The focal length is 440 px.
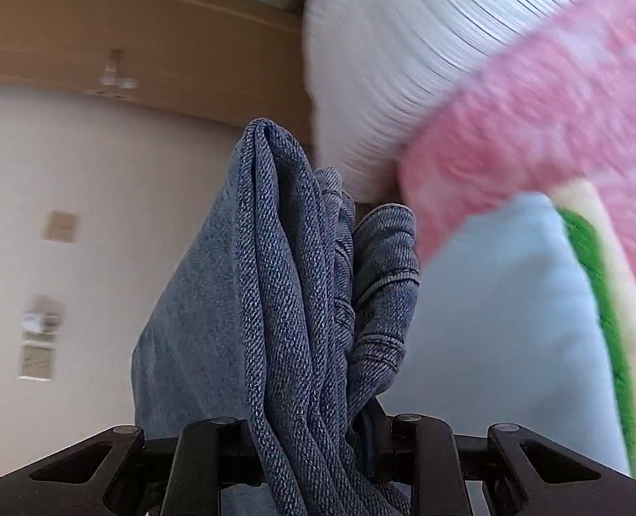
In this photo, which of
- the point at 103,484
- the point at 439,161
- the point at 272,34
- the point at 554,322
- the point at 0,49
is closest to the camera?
the point at 103,484

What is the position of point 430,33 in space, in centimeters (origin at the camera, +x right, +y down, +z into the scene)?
(11.7, -23.9, 41.5)

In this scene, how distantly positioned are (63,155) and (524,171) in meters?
1.228

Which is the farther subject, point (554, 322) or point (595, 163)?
point (595, 163)

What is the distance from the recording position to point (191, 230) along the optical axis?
126.6 cm

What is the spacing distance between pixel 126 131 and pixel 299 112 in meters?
0.604

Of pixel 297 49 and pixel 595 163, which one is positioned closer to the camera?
pixel 595 163

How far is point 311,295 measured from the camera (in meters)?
0.099

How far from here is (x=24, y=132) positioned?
109.7 centimetres

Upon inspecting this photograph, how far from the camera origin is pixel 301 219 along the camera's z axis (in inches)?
4.10

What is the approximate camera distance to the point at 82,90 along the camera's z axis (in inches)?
45.41

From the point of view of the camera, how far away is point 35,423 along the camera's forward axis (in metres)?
0.847

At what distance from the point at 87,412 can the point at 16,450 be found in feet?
0.704

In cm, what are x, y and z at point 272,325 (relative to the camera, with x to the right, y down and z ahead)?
(-1.0, 1.4, 9.3)

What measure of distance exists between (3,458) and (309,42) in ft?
3.605

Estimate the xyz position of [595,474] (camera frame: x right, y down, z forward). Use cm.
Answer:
(5.1, 3.8, 6.2)

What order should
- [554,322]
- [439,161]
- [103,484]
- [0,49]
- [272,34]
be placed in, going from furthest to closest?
[272,34], [0,49], [439,161], [554,322], [103,484]

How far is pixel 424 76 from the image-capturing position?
0.444 metres

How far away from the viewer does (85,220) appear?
3.648ft

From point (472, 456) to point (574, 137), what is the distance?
39.0cm

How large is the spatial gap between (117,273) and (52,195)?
30.8 centimetres

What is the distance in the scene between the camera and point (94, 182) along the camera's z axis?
116.5cm

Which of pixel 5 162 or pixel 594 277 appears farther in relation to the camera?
pixel 5 162
